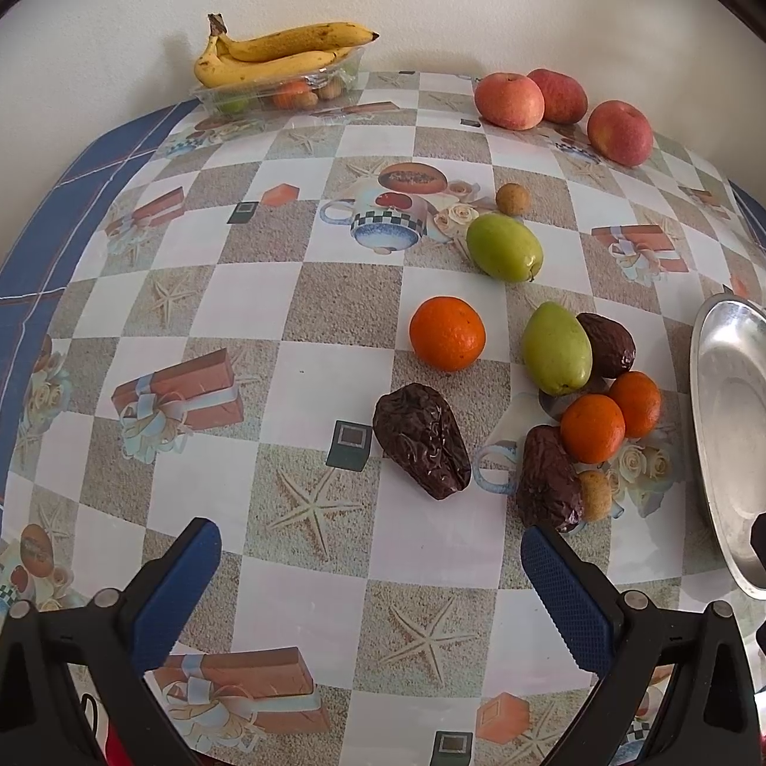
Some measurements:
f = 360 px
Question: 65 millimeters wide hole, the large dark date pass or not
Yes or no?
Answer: yes

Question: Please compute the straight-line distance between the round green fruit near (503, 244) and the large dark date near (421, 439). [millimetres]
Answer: roughly 120 millimeters

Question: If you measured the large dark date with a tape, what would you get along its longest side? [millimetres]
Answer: roughly 53 millimeters

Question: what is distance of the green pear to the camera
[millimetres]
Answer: roughly 156 millimeters

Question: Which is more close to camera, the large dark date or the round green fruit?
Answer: the large dark date

